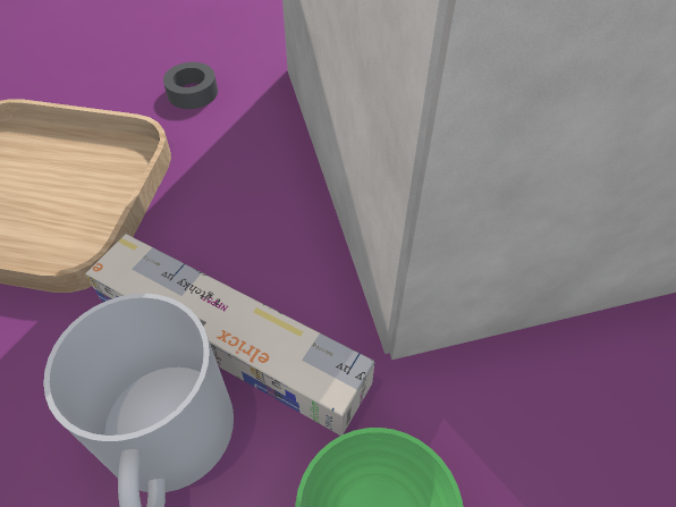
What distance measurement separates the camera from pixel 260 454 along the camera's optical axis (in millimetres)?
376

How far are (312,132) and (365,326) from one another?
8.01 inches

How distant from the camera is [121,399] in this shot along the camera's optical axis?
39.4cm

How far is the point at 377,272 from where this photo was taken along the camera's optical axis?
0.391 metres

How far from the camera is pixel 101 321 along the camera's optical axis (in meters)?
0.340

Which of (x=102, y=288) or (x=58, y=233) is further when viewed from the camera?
(x=58, y=233)

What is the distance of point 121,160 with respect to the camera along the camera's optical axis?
1.755ft

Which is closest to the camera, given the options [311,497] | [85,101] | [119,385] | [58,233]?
[311,497]

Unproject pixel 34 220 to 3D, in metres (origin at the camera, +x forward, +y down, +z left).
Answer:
(0.491, -0.028, 0.258)

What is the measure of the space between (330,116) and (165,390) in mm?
233

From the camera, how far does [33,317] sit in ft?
1.435

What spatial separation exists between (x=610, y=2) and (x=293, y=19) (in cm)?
35.2

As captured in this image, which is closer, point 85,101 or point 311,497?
point 311,497

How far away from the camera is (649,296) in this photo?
44.7 cm

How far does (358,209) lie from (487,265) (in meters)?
0.103

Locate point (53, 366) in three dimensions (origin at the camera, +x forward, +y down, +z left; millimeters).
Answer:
(312, 62, 154)

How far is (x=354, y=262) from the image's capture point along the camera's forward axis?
46.6 cm
